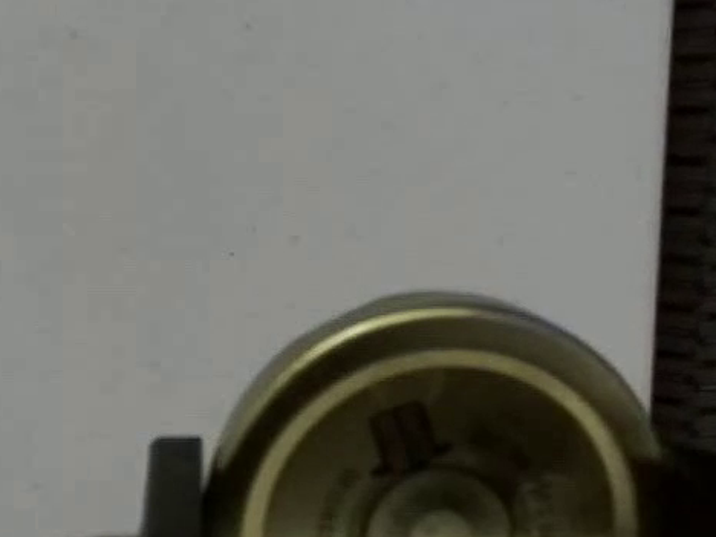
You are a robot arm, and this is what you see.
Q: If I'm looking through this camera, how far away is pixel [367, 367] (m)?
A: Around 0.147 m.
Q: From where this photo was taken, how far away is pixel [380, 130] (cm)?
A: Around 27.7 cm.
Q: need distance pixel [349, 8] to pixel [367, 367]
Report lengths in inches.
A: Around 5.6 in.
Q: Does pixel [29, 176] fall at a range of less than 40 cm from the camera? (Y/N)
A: Y.
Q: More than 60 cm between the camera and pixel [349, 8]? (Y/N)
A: N.
